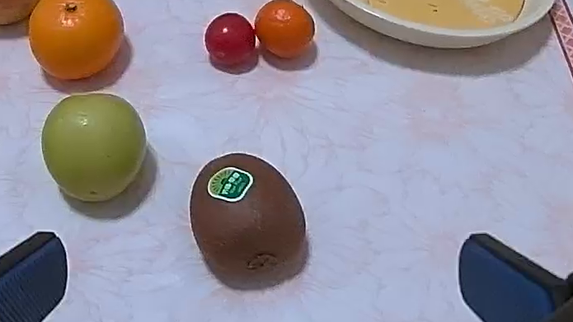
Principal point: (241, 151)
- What are the camera-frame x, y, z coordinates of the brown kiwi, in cm? The axes are x right, y down, z forward.
= (-0.3, 5.9, 27.3)
- Estimate the camera-relative 3D coordinates of the green apple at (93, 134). Units: cm. Axes: x right, y down, z forward.
= (-7.9, 2.0, 29.2)
